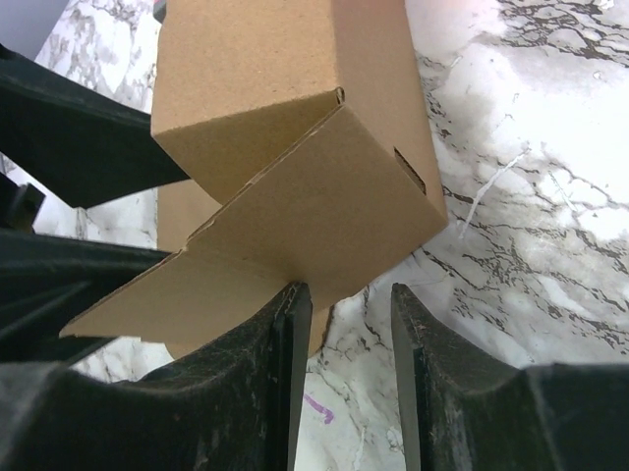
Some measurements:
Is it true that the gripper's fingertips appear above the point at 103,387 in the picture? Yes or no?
yes

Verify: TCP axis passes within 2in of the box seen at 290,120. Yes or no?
no

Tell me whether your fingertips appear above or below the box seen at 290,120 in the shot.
below

